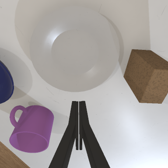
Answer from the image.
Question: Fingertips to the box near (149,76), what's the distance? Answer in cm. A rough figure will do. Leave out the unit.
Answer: 13

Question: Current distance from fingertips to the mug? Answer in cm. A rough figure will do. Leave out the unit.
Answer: 20

